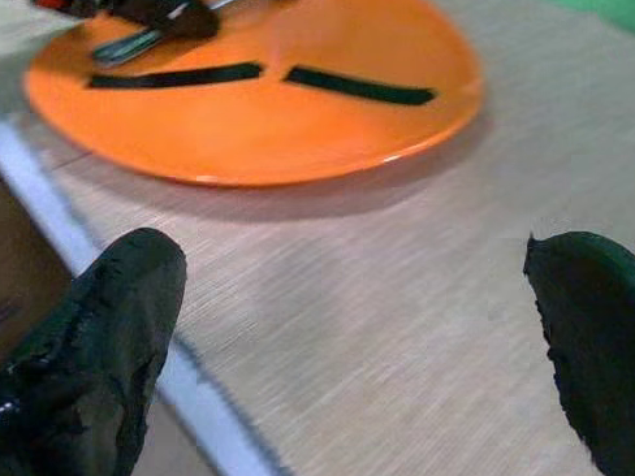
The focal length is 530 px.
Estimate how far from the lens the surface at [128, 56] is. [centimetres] 27.6 centimetres.
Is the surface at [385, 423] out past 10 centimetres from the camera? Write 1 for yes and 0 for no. 1
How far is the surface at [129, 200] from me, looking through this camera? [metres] 0.223 metres.
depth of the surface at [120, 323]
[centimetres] 7.2 centimetres.
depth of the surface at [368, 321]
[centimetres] 18.5 centimetres.
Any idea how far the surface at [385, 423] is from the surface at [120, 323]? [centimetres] 11.1 centimetres.
